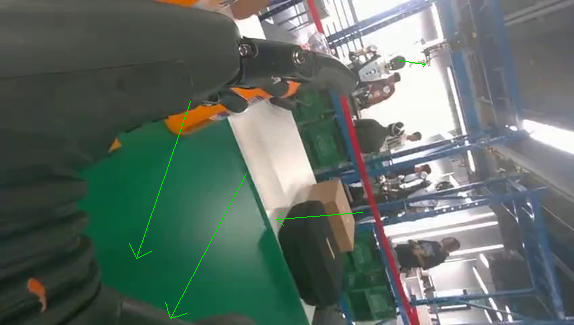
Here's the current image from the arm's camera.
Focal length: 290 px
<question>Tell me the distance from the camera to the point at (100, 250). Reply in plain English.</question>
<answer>About 32.7 centimeters.</answer>
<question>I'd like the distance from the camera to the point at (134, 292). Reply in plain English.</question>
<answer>It's 34.5 centimeters away.</answer>
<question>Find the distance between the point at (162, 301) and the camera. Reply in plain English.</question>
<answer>That's 37.3 centimeters.</answer>
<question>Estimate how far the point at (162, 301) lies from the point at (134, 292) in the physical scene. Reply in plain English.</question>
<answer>Roughly 4.1 centimeters in a straight line.</answer>
